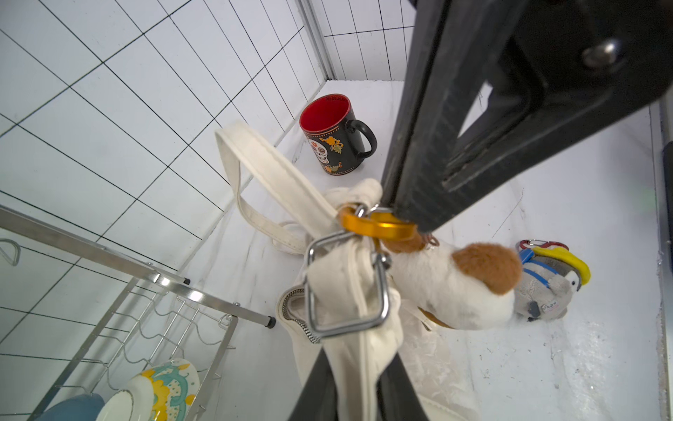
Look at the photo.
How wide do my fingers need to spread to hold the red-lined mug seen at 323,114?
About 3.8 inches.

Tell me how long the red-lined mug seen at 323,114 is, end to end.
About 5.8 inches.

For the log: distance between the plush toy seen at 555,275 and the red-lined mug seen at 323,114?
About 16.8 inches.

